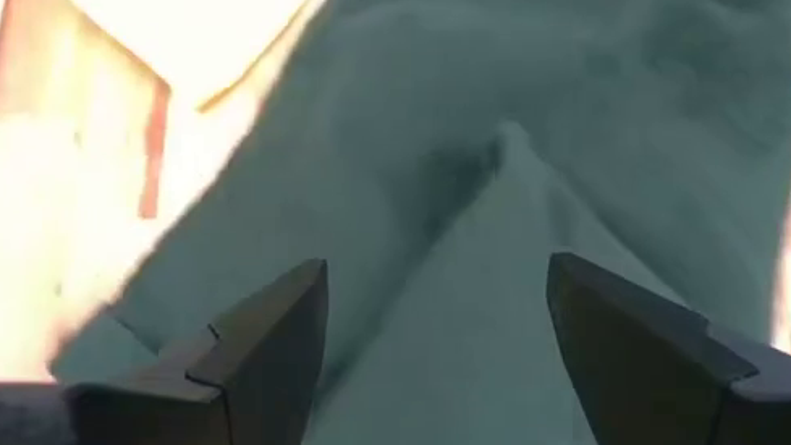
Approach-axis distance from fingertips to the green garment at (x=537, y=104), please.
Approximately 16.9 cm.
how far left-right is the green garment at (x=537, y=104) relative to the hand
6.1 cm to the right, more or less.
